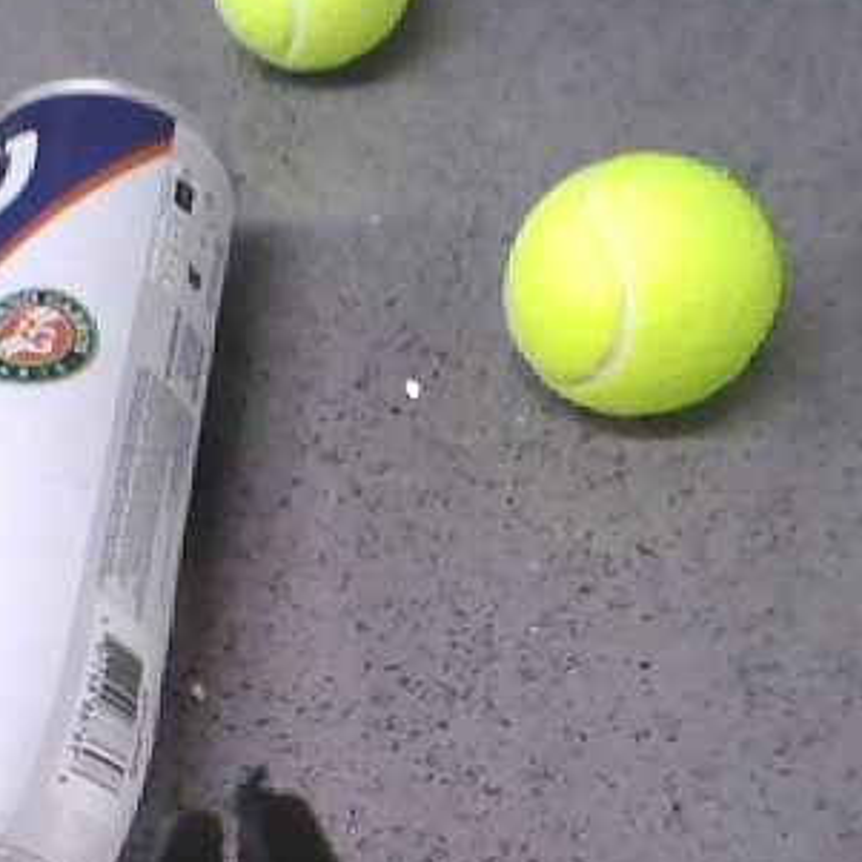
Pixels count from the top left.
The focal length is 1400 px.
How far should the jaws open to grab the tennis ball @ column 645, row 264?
approx. 2.5 in
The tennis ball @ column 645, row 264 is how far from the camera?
approx. 12.9 in
